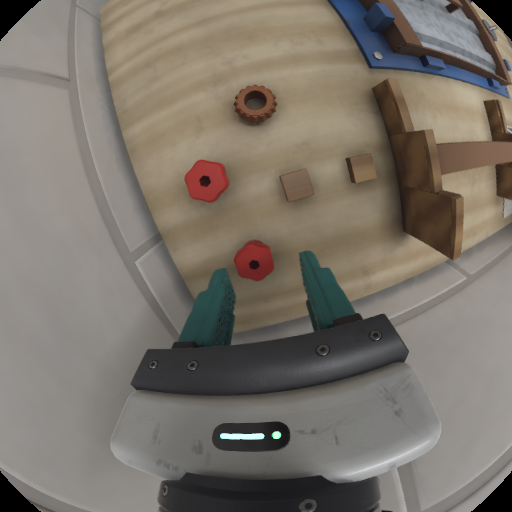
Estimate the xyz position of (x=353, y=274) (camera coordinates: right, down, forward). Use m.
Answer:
(0.124, 0.024, 0.236)

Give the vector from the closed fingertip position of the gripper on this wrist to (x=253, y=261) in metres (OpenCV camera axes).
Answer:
(-0.010, -0.009, 0.060)

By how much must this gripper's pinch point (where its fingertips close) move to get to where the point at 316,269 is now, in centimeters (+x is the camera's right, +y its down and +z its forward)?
(2.8, -0.7, -3.8)

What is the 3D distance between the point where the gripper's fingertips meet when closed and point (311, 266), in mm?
43

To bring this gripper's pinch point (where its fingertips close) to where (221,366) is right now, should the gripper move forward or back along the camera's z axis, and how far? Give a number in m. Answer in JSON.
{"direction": "back", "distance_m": 0.095}

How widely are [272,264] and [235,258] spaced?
0.118 feet

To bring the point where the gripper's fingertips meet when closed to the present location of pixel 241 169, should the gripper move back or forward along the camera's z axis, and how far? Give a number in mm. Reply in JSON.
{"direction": "forward", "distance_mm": 39}

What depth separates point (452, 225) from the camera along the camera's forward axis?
117mm

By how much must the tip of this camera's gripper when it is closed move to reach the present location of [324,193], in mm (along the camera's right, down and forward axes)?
(65, -81, 46)

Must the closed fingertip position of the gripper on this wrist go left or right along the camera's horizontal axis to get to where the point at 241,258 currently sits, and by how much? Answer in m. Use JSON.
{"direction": "left", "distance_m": 0.021}

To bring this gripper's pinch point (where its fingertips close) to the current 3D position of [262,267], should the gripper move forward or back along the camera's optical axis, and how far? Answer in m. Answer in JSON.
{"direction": "forward", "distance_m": 0.042}

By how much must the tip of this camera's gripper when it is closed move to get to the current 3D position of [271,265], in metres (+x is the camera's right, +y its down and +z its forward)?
(0.007, -0.006, 0.041)

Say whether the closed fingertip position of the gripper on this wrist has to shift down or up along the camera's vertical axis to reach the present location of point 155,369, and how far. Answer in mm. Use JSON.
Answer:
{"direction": "down", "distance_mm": 27}

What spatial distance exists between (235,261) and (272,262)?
36 mm

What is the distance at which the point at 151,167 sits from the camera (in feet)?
0.62

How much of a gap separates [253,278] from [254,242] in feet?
0.12

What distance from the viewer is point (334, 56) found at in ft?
0.43

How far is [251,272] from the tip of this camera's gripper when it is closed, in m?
0.05

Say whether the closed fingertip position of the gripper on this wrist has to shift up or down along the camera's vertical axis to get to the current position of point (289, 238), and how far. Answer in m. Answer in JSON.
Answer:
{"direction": "up", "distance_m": 0.034}

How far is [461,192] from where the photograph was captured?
0.586 feet
